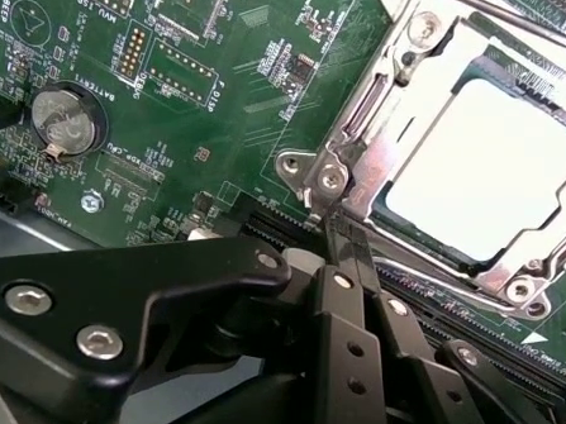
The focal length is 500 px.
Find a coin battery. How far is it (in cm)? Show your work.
Location: (65, 117)
Edge pixels: (38, 134), (99, 102)
Size in pixels = sqrt((99 - 38)**2 + (134 - 102)**2) = 69 px
Physical size ~ 2.2 cm
Depth = focal length * physical size / size in pixels = 500 * 2.2 / 69 = 15.9 cm
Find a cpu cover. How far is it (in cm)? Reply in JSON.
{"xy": [385, 95], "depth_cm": 13.3}
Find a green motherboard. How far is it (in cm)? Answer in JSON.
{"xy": [201, 114], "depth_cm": 14.9}
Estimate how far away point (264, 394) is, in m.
0.083
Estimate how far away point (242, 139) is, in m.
0.151
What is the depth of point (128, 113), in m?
0.152
